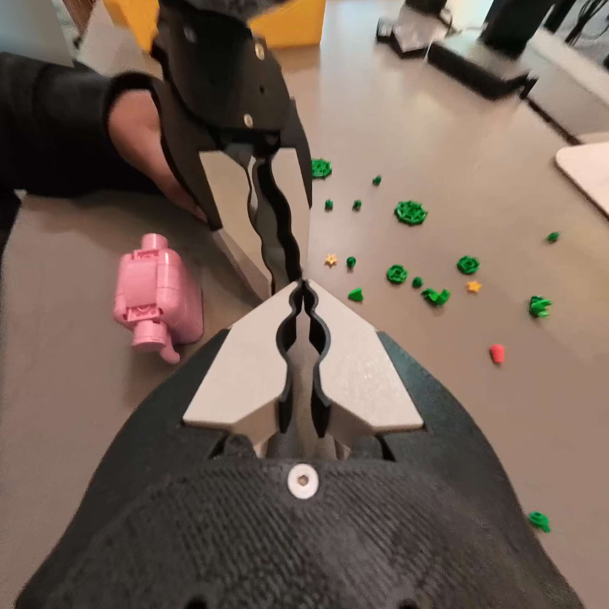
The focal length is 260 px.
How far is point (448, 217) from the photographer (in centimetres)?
24.3

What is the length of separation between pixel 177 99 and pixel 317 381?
155mm

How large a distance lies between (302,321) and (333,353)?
0.11m

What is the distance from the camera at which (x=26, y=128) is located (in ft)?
0.64

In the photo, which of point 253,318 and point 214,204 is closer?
point 253,318

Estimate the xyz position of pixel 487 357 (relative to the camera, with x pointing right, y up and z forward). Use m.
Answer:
(0.130, -0.038, 0.182)

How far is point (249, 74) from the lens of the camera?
14.7cm

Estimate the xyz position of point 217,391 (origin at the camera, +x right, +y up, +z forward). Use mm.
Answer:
(-24, -25, 72)

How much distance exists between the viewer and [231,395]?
2.79 inches

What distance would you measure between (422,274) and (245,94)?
176 millimetres

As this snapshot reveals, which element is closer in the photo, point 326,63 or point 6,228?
point 6,228

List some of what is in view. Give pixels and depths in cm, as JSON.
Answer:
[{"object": "yellow box", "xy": [290, 26], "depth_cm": 36.8}]

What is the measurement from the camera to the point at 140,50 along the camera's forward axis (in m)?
0.37

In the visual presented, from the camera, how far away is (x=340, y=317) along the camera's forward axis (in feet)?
0.33

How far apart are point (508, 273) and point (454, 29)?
0.51 m

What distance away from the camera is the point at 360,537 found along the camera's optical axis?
0.140 feet

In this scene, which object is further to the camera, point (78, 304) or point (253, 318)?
point (78, 304)

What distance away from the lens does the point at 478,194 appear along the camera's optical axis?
25.8 centimetres
